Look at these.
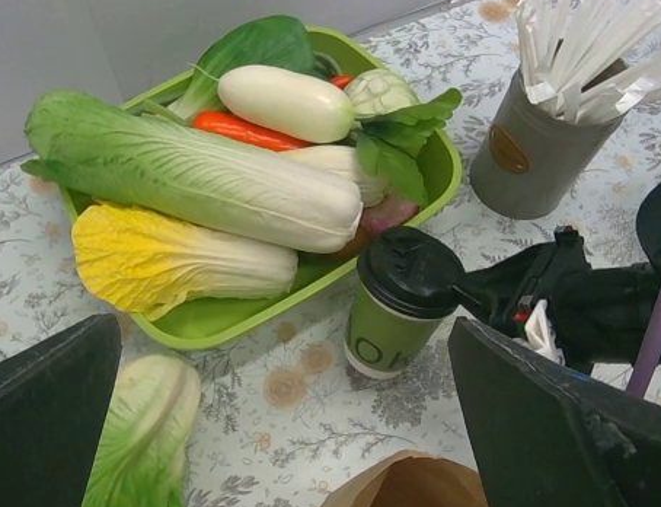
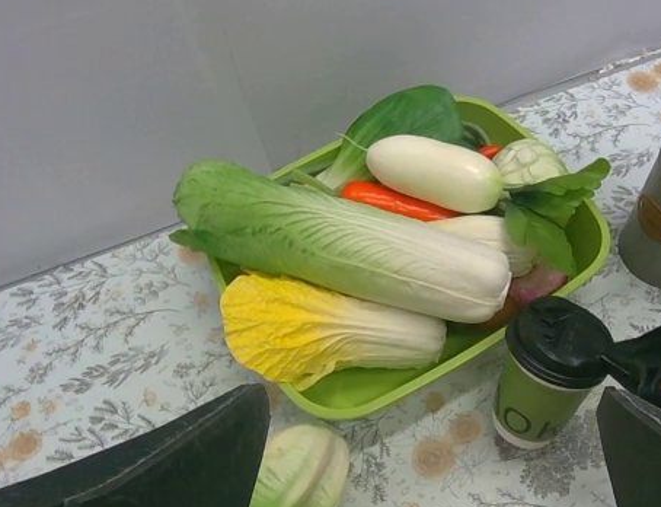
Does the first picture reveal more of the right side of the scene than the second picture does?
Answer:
Yes.
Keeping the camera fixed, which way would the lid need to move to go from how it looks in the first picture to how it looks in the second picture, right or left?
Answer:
Right.
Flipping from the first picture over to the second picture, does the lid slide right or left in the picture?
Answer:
Right.
